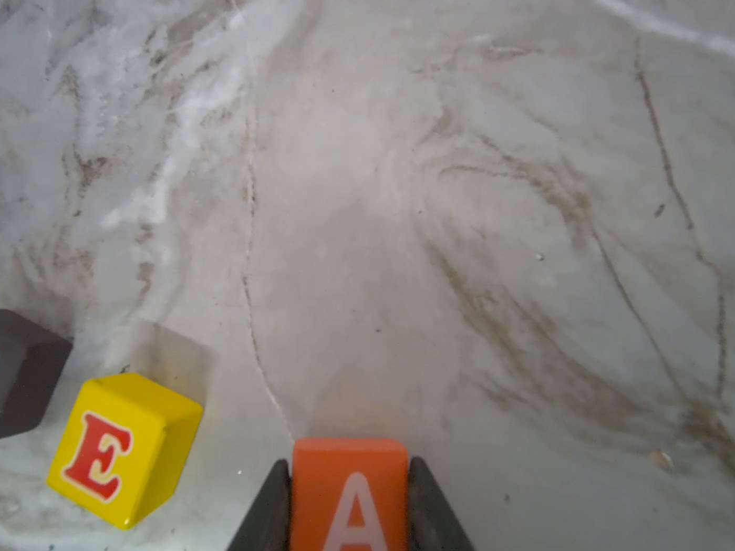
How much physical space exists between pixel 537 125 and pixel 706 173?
48 millimetres

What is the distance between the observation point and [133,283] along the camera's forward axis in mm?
117

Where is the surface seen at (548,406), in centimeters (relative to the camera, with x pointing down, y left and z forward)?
(3.4, -5.1, 10.2)

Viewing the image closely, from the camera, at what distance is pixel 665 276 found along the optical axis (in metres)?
0.104

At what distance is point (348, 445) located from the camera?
0.304ft

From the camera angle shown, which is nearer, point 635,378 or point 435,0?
point 635,378

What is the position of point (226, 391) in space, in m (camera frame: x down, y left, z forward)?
(0.034, 0.045, 0.110)

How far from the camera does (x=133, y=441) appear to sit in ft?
0.298

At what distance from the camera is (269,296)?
11.3 centimetres

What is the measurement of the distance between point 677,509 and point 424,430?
66 mm

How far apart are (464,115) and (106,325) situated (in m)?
0.136

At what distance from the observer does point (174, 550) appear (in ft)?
0.343

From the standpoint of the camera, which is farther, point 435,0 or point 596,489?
point 435,0

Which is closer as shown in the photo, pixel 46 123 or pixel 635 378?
pixel 635 378

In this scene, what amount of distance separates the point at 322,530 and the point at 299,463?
0.015m

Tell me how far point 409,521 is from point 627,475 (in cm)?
6.2

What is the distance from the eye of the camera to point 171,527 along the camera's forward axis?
10.6cm

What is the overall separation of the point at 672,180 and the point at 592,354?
0.053 metres

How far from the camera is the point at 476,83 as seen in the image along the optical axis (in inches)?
4.58

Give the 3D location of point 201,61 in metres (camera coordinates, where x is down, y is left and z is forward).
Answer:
(-0.073, 0.061, 0.126)

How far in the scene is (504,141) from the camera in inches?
4.46
